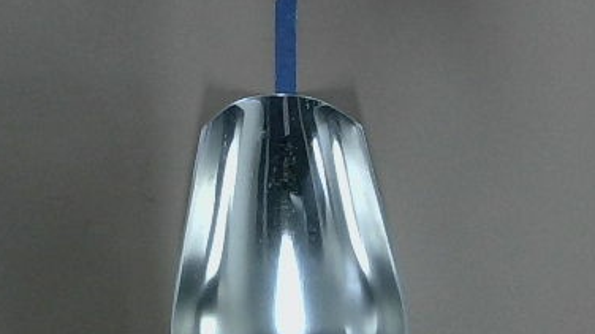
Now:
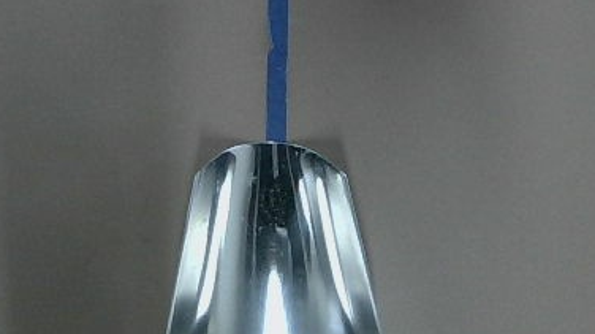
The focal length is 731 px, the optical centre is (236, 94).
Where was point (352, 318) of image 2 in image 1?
[369, 277]
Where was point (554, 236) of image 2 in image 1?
[578, 189]
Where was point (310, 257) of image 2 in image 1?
[325, 214]
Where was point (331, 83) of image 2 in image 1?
[343, 31]
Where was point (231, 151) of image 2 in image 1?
[239, 104]
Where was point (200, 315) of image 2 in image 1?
[209, 277]
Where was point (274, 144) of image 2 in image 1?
[284, 97]
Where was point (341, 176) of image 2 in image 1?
[356, 128]
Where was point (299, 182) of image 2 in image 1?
[312, 136]
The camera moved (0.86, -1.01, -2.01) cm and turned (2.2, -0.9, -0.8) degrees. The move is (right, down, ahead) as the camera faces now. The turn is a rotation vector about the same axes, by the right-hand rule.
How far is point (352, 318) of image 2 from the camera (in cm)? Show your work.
Same point in image 1: (369, 277)
Lens distortion: small
With the camera's turn undone = (369, 277) rotated by (-2.2, 0.9, 0.8) degrees = (380, 310)
Disparity in x = 380 - 352 = 28 px
Pixels from centre = 380 - 236 = 144 px
Depth = (focal length × move right - pixels from centre × move ahead) / disparity = (731 × 0.86 - 144 × (-2.01)) / 28 = (628.66 - (-289.44)) / 28 = 918.1 / 28 = 32.8 cm
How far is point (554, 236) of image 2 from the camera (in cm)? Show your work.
Same point in image 1: (578, 189)
Lens distortion: small
With the camera's turn undone = (578, 189) rotated by (-2.2, 0.9, 0.8) degrees = (593, 223)
Disparity in x = 593 - 554 = 39 px
Pixels from centre = 593 - 236 = 357 px
Depth = (focal length × move right - pixels from centre × move ahead) / disparity = (731 × 0.86 - 357 × (-2.01)) / 39 = (628.66 - (-717.57)) / 39 = 1346.23 / 39 = 34.5 cm
